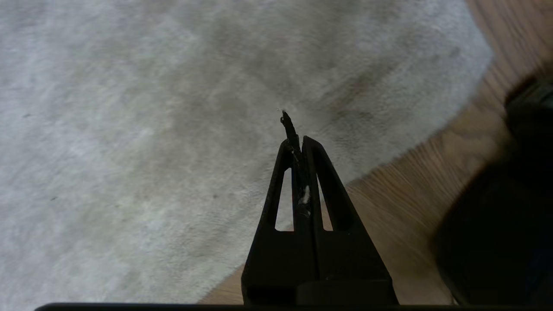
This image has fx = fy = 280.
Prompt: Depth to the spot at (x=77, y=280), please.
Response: 334mm

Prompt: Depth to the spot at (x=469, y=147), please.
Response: 397mm

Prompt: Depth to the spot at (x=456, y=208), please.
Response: 444mm

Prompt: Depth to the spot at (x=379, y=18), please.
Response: 256mm

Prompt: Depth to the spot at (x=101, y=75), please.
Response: 237mm

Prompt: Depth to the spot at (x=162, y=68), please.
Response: 243mm

